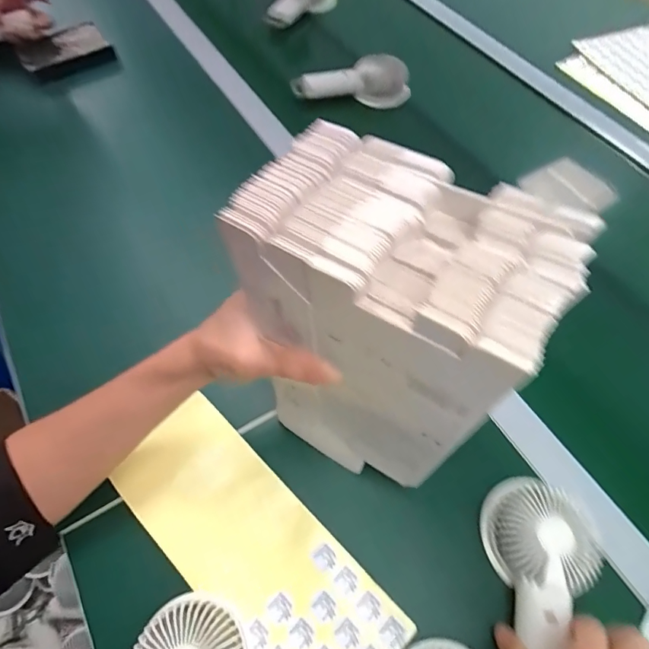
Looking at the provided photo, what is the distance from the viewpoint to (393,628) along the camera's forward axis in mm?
360

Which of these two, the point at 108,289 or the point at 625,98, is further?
the point at 108,289

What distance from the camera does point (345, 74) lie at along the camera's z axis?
0.682 m

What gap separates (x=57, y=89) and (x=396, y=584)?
0.884 m

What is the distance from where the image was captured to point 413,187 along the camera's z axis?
7.87 inches

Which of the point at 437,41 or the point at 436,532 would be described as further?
the point at 437,41

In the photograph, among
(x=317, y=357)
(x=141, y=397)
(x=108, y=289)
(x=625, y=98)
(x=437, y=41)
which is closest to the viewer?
(x=317, y=357)

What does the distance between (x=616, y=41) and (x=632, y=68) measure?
0.277 ft

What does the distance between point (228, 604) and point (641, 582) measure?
347 millimetres

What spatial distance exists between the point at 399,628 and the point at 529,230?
0.336 metres

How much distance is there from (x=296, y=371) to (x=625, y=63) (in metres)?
0.795

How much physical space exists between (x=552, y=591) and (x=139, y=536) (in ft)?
1.135

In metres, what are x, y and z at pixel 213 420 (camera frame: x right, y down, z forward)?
(-0.108, 0.093, 0.429)

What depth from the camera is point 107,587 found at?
0.369 meters

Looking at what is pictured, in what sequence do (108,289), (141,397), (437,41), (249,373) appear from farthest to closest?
(108,289) > (437,41) > (141,397) > (249,373)

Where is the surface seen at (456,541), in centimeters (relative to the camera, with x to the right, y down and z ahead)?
(11.6, 19.1, 38.8)

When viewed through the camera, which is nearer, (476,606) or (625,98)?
(476,606)

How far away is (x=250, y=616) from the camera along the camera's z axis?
0.361 m

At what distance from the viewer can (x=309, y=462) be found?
1.395ft

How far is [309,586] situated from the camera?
0.373 m

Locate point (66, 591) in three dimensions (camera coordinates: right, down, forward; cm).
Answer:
(-44.0, 45.6, 75.2)

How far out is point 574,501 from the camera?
0.372 metres

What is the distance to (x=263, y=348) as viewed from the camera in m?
0.281
